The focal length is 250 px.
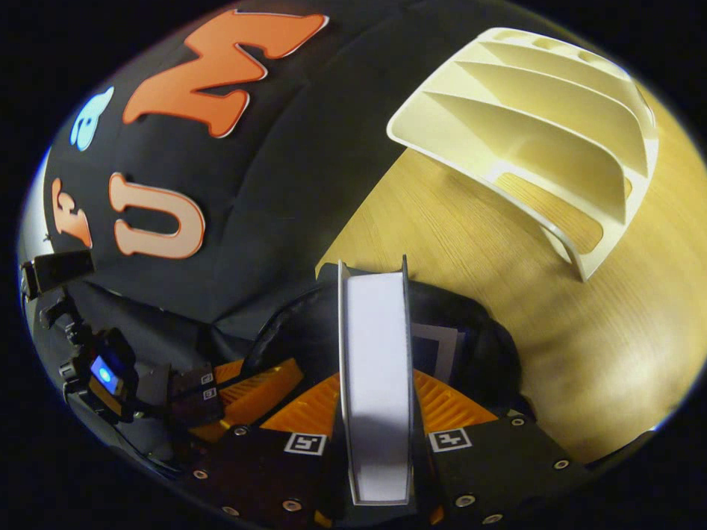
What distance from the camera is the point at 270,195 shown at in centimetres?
49.6

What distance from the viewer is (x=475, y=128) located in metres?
0.228

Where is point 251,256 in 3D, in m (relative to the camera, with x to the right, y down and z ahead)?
(-0.286, -0.028, 0.633)

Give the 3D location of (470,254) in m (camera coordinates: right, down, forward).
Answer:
(0.164, -0.017, 0.308)

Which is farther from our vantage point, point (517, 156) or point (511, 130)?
point (517, 156)

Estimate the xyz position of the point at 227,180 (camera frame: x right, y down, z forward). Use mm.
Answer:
(-269, -204, 427)

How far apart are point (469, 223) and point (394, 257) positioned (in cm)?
17.0

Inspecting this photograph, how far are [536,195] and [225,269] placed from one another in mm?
747

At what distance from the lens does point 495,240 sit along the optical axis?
0.278 meters

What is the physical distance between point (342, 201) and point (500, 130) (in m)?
0.421

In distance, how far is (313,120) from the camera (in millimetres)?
381

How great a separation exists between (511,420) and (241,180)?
557 mm

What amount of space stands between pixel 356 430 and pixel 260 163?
0.506 metres

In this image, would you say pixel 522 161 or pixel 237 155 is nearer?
pixel 522 161

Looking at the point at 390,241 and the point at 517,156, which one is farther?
the point at 390,241

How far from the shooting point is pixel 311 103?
0.347m

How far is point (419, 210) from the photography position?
1.379 feet

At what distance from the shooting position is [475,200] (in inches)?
12.45

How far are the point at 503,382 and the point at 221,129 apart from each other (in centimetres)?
61.1

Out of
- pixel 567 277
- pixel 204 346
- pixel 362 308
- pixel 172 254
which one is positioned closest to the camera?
pixel 362 308

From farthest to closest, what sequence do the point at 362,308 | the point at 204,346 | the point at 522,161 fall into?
the point at 204,346
the point at 522,161
the point at 362,308

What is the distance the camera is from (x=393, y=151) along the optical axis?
494 millimetres

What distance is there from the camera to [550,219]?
202mm
